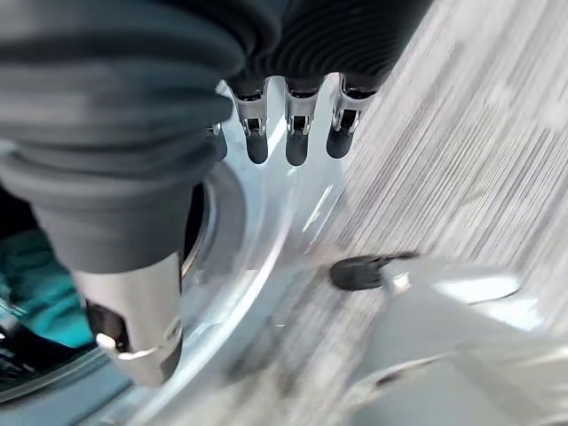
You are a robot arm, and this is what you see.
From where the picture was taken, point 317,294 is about 58.2 centimeters away.
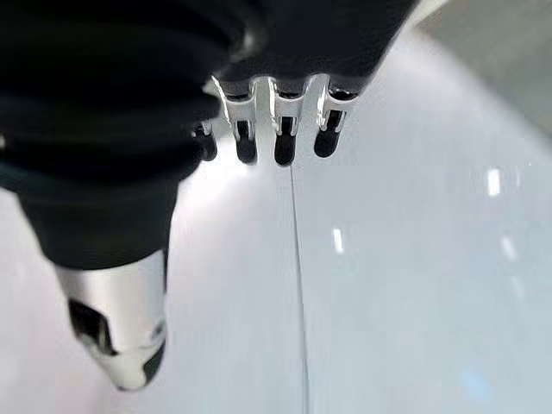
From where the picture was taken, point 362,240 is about 57.6 centimeters away.
